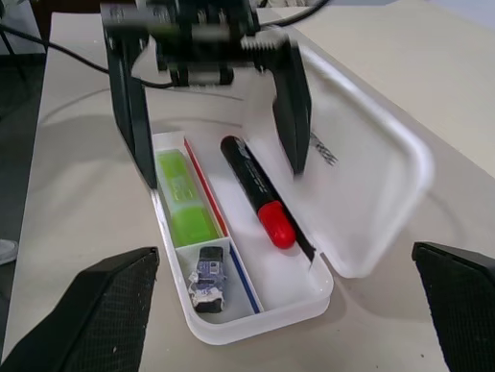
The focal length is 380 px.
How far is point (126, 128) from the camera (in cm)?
18.9
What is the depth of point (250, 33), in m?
0.191
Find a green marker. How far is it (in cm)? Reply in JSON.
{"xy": [176, 191], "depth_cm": 20.3}
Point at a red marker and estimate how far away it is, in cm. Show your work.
Pixel: (266, 204)
Endpoints: (248, 197), (270, 185)
Span in pixels = √((270 - 248)² + (197 - 185)²) = 25 px
Actual span ≈ 1.4 cm
Distance from the camera = focal length · actual span / span in pixels = 380 · 1.4 / 25 = 21.3 cm
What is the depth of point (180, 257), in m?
0.183
